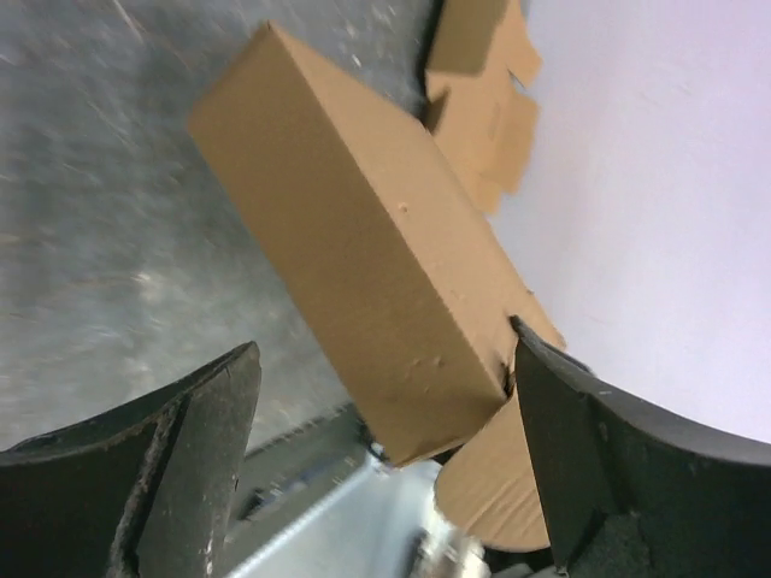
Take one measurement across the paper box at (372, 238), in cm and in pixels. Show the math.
True size ≈ 18.6 cm
Endpoints: (248, 46), (489, 419)
Size in the image = sqrt((489 - 248)^2 + (419 - 46)^2) = 444 px
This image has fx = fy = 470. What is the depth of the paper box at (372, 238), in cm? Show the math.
Distance from the camera = focal length * true size / size in the image = 470 * 18.6 / 444 = 19.7 cm
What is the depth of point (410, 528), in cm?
91.6
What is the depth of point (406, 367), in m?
0.20
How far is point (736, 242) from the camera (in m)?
0.75
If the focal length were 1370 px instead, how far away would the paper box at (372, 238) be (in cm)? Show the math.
Distance from the camera = focal length * true size / size in the image = 1370 * 18.6 / 444 = 57.4 cm
